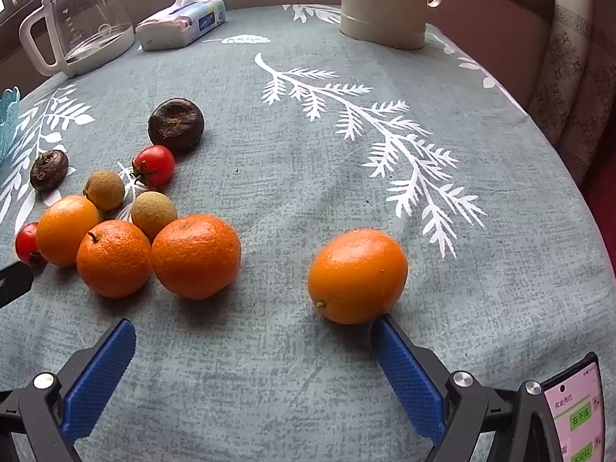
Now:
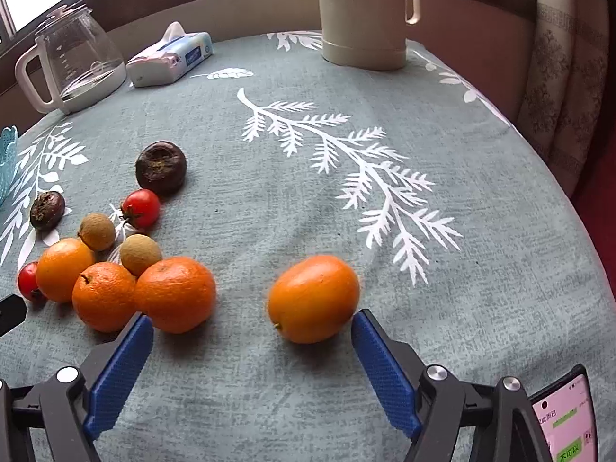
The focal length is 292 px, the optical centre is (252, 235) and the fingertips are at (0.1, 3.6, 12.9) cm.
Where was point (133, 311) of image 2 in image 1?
[146, 275]
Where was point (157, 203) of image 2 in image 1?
[172, 161]
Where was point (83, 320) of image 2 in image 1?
[87, 285]
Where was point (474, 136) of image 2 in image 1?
[493, 121]
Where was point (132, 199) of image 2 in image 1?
[145, 156]
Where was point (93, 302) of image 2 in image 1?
[101, 263]
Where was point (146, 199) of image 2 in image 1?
[160, 155]
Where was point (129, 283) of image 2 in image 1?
[142, 243]
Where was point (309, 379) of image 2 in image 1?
[341, 352]
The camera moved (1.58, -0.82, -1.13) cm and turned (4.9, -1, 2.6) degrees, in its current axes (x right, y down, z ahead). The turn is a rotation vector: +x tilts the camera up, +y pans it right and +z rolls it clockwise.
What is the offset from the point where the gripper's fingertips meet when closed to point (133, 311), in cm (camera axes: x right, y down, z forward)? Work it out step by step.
In image 1: (146, 275)
Lens distortion: too large to triangulate
Estimated depth ~ 14.2 cm
Right of the camera ~ -6.3 cm
Down from the camera ~ 4.0 cm
From the fingertips = (right, down, depth) - fingertips = (-6.3, 4.0, 14.2) - (0.1, 3.6, 12.9) = (-6.4, 0.4, 1.3) cm
If I closed now, would that point be between the fingertips? no
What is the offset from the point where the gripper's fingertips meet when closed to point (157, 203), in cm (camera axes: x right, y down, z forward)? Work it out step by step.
In image 1: (172, 161)
Lens distortion: small
Without the rotation = (172, 161) rotated by (-4.9, 1, -2.6) degrees = (176, 191)
Disparity in x = 176 - 157 = 19 px
Pixels from centre = 176 - 252 = -76 px
Depth = (focal length * move right - pixels from centre * move ahead) / disparity = (292 * 1.58 - (-76) * (-1.13)) / 19 = (461.36 - 85.88) / 19 = 375.48 / 19 = 19.8 cm
Right of the camera ~ -6.7 cm
Down from the camera ~ -2.2 cm
From the fingertips = (right, down, depth) - fingertips = (-6.7, -2.2, 19.8) - (0.1, 3.6, 12.9) = (-6.8, -5.8, 6.9) cm
If I closed now, would that point be between the fingertips? no
